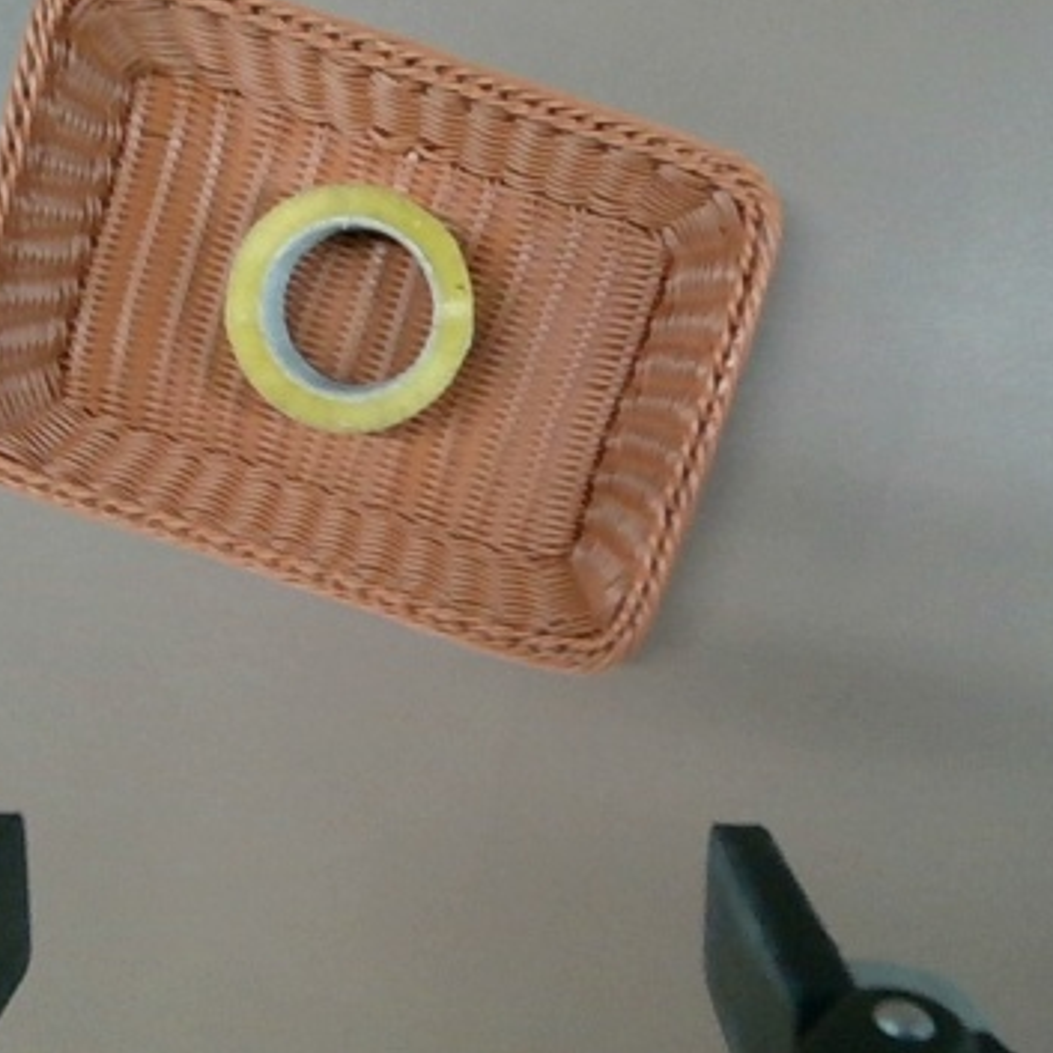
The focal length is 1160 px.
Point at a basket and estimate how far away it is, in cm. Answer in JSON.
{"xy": [508, 523], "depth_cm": 58.6}
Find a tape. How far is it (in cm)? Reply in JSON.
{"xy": [308, 219], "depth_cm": 51.9}
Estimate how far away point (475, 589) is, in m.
0.559
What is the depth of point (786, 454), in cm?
58.0
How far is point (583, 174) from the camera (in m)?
0.541
